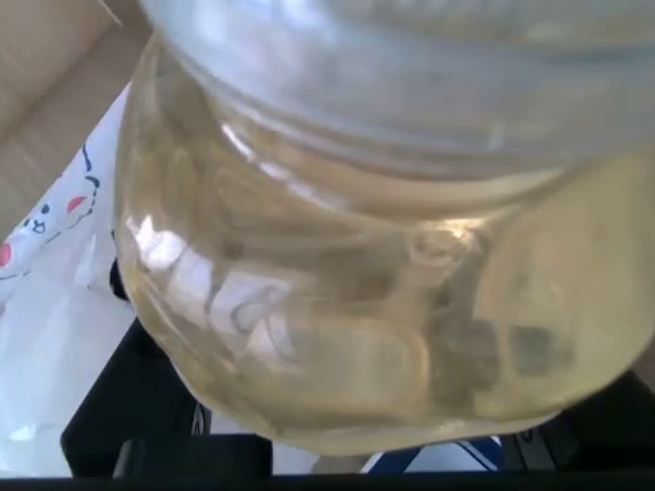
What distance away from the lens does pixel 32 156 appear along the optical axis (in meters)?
0.514

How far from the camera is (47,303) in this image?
24.5cm

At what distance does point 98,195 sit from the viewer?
8.04 inches

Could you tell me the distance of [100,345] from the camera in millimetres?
278

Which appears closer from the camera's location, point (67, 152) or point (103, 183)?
point (103, 183)

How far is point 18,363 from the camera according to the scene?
239 mm

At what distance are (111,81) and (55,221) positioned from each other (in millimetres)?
410

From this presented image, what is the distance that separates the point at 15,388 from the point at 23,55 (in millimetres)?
439

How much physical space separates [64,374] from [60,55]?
1.438ft

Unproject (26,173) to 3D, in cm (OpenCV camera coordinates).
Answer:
(-35.1, -8.4, 49.9)

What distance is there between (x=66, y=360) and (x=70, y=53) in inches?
17.15

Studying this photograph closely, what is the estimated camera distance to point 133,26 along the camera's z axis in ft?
1.796

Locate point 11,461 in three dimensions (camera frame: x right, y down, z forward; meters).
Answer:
(-0.170, 0.117, 0.230)

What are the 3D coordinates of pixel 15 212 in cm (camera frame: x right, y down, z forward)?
(-34.4, -3.7, 47.2)

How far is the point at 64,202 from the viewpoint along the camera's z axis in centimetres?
20.2

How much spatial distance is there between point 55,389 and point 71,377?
0.011m

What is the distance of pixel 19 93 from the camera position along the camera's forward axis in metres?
0.518

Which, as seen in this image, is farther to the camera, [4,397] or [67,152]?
[67,152]

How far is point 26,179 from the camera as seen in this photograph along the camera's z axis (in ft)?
1.623
